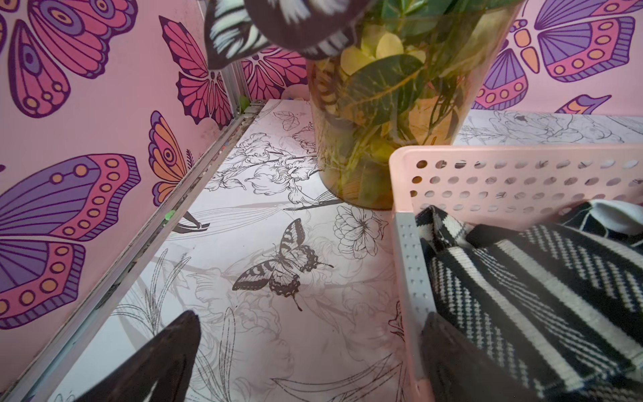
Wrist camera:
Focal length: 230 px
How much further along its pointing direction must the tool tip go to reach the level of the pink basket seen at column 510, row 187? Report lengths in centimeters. I'd say 10.9 cm.
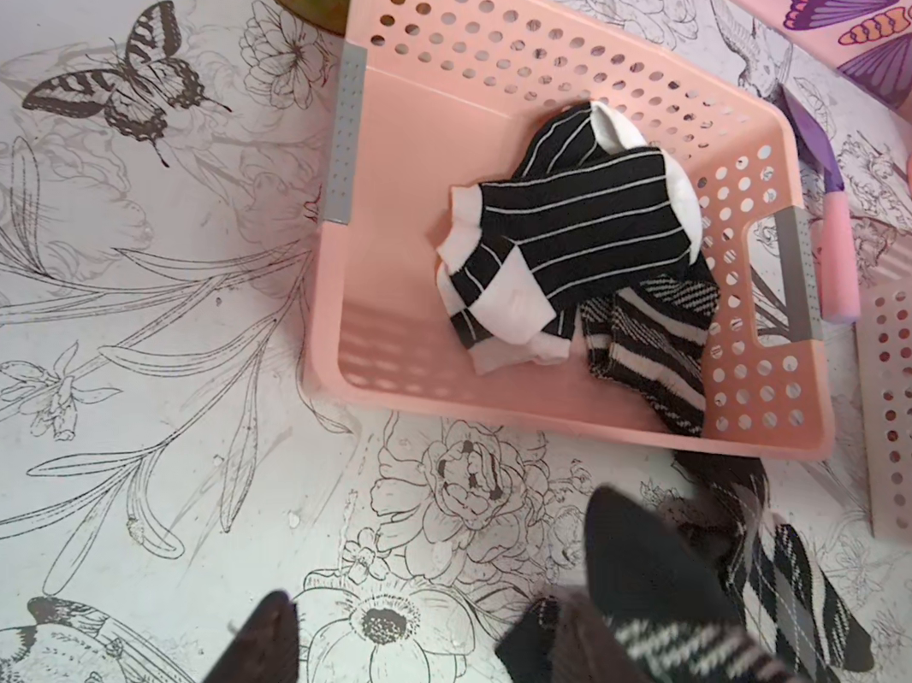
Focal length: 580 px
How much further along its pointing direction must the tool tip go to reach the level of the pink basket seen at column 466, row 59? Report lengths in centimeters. I'd say 30.0 cm.
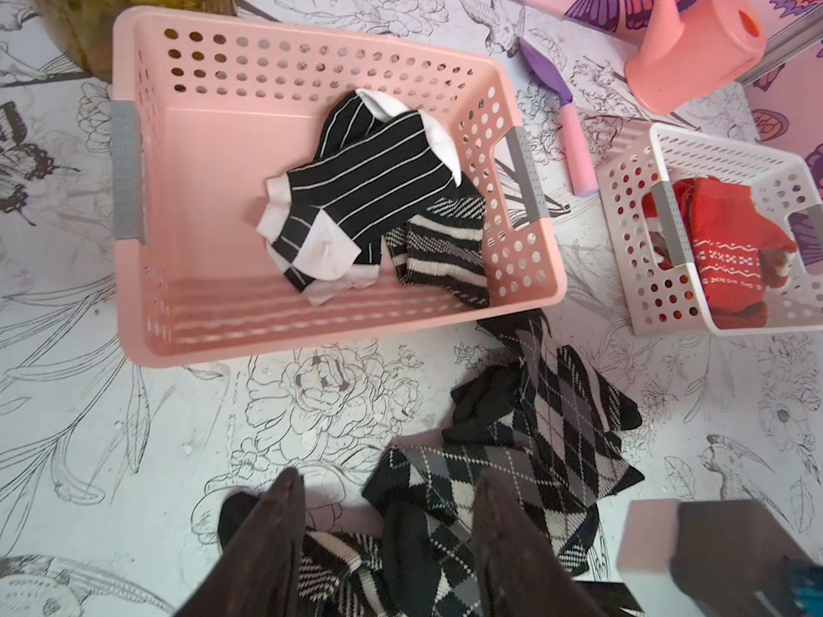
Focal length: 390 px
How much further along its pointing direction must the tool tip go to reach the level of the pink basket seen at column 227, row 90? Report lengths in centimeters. I'd say 27.4 cm.
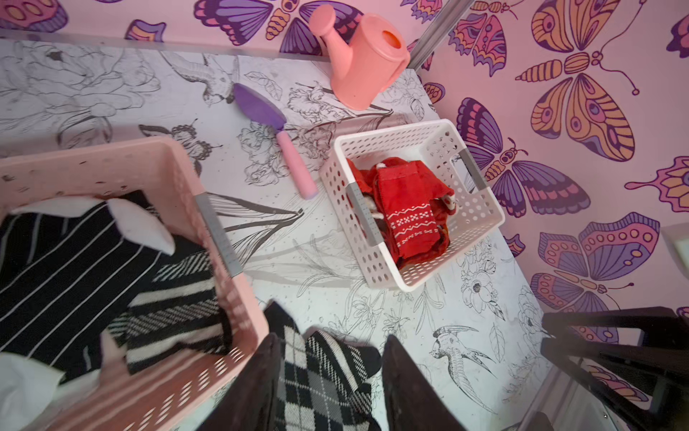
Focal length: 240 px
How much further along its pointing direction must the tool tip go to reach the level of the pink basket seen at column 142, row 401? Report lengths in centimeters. I'd say 5.8 cm.
